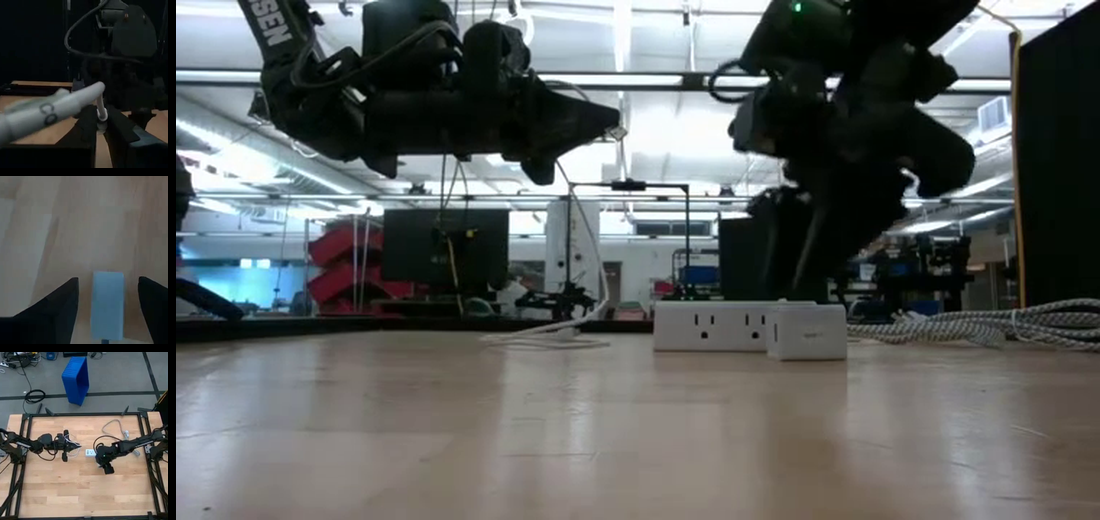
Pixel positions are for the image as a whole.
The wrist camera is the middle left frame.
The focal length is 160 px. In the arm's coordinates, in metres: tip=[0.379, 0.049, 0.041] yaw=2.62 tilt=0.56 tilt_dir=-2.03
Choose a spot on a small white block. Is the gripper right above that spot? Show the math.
Small white block: pixel (106, 299)
Going straight down, the gripper lands at: (108, 283)
Offset right in the picture ≈ -0.001 m
Offset up in the picture ≈ -0.011 m
Picture right, in the arm's axes = (cos(yaw), sin(yaw)) = (cos(2.62), sin(2.62)) = (-0.867, 0.498)
Picture up, in the arm's axes = (-sin(yaw), cos(yaw)) = (-0.498, -0.867)
Move = offset right × picture right + offset up × picture up = -0.001 × (-0.867, 0.498) + (-0.011) × (-0.498, -0.867) = (0.006, 0.009) m
Target = tip + move = (0.379, 0.049) + (0.006, 0.009) = (0.385, 0.058) m
Length of the move = √(0.006² + 0.009²) = 0.011 m
Lined up (within 0.02 m)? 0.011 < 0.02, so yes
